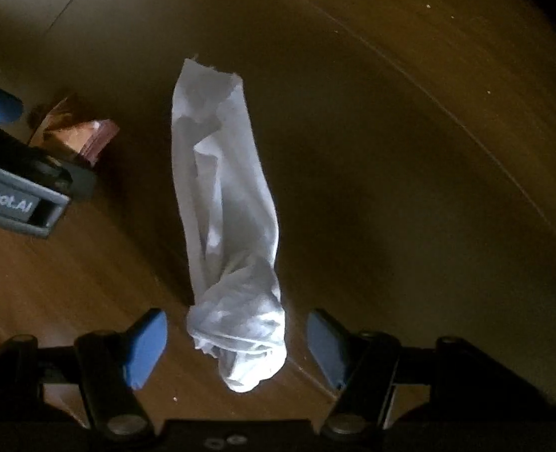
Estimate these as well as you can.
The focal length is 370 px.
Q1. What depth does the camera see the point at 334,194 at? Reply in plain English.
A1. About 16.7 cm.

Q2. Identify the one closer to the camera: the point at 201,322 or the point at 115,250. Reply in plain English.
A2. The point at 201,322 is the nearer one.

Q3. From where this photo was taken, how far away is the point at 292,103? Reply in plain English.
A3. Close to 16.7 cm.

Q4. depth from camera for the point at 87,8
Reply in plain English.
A4. Close to 17.7 cm.

Q5. From where this photo was taken, how far away is the point at 512,45? Reply in plain English.
A5. Its depth is about 14.8 cm.

Q6. Estimate how far from the lens the point at 177,3 is. Reply in plain English.
A6. I'd say 17.0 cm.

Q7. For the log: distance between the point at 292,103 and the point at 512,45? Reply in plain English.
A7. That's roughly 12.2 cm.

Q8. Quick check: how far is the point at 177,3 from the point at 334,194? Reply in plain English.
A8. Roughly 13.0 cm in a straight line.

